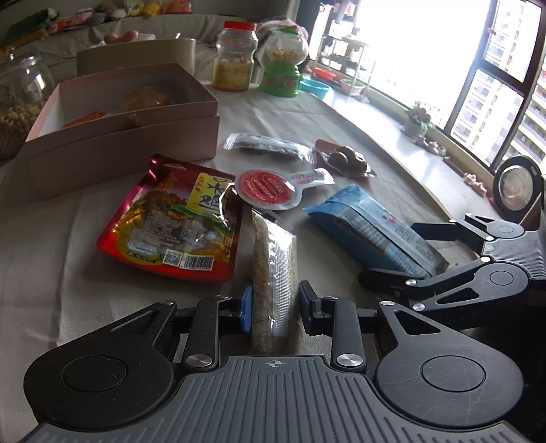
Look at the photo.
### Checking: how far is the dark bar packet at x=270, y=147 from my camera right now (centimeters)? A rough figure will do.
~29 centimeters

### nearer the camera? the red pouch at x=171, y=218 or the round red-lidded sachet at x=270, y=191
the red pouch

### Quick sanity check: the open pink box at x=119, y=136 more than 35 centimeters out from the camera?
no

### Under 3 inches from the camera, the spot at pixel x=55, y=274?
no

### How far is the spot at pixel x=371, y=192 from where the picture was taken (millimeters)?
~286 millimeters

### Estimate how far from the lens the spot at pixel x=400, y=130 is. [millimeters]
~2385 millimeters

